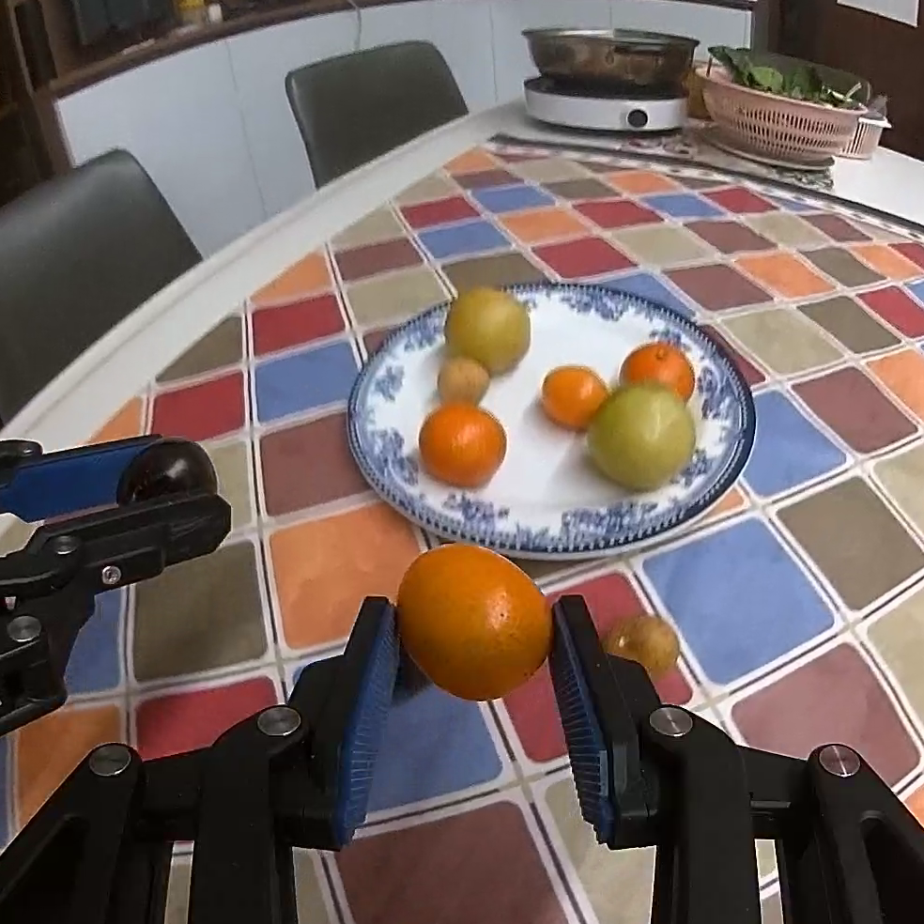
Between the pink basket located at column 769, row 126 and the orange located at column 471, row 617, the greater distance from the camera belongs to the pink basket.
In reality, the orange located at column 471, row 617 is 3.3 centimeters wide.
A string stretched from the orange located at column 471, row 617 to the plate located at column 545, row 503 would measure 15.8 centimeters.
